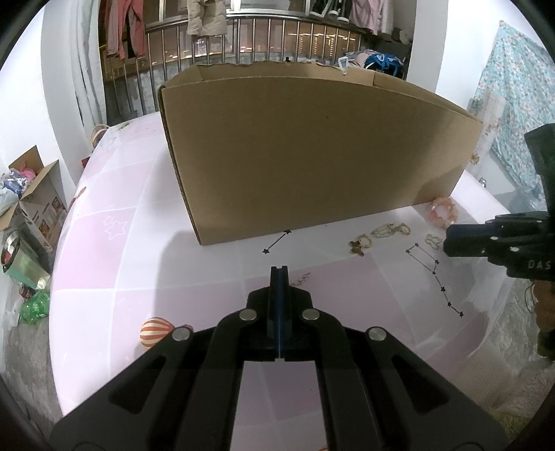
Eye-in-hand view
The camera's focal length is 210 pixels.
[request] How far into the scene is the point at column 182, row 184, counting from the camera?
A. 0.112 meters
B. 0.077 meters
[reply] A
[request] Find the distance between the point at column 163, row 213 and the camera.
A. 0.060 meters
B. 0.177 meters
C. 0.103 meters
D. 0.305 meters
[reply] B
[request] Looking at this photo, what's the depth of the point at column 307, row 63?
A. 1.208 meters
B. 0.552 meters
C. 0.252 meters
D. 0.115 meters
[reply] C
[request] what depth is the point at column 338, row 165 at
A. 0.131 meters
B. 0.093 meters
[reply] A
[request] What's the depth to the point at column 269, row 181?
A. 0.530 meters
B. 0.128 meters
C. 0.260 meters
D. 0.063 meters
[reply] B
